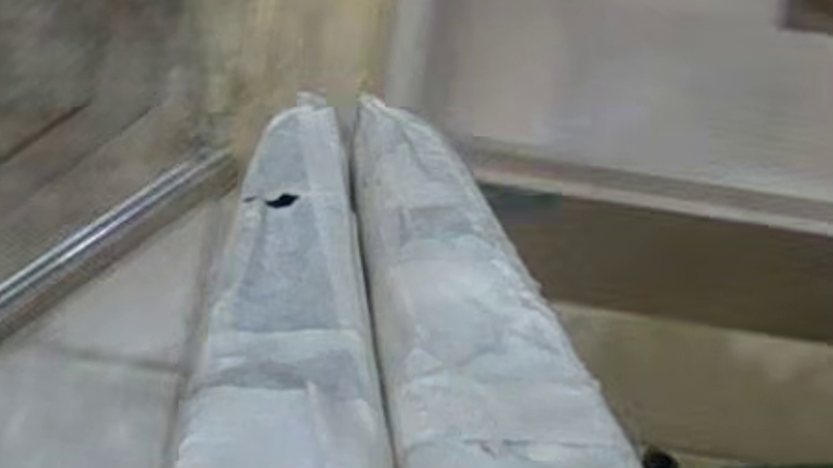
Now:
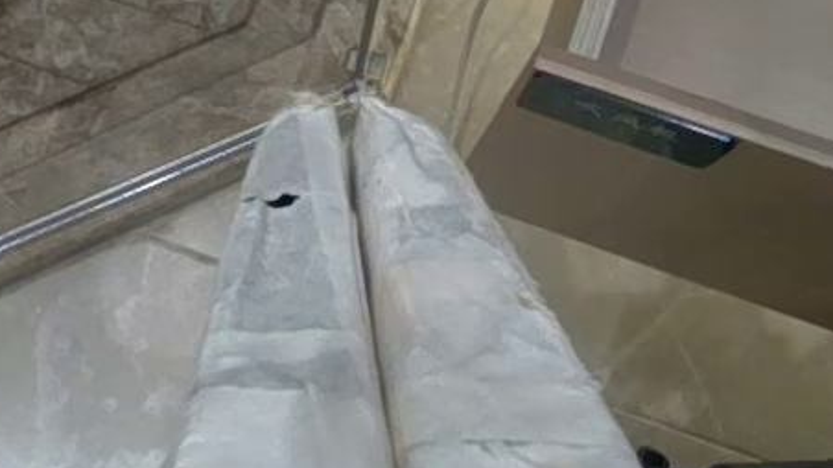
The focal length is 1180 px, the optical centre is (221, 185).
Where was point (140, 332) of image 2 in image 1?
[34, 445]
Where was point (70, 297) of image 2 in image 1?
out of view
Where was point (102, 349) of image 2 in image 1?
out of view
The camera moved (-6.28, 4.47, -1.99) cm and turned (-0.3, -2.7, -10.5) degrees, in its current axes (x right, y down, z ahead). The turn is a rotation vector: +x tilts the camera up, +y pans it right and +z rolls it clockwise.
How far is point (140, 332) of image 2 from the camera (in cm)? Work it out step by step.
In image 1: (34, 445)
Lens distortion: small
Corrected for the turn = (34, 445) rotated by (0.3, 2.7, 10.5) degrees = (47, 404)
Disparity in x = 47 - 140 = -93 px
Pixels from centre = 47 - 221 = -174 px
Depth = (focal length × move right - pixels from centre × move ahead) / disparity = (1180 × (-6.28) - (-174) × (-1.99)) / (-93) = (-7410.4 - 346.26) / (-93) = -7756.66 / (-93) = 83.4 cm
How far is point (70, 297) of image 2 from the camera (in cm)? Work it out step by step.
In image 1: out of view, so can't triangulate
Depth by eye ≈ 83.7 cm
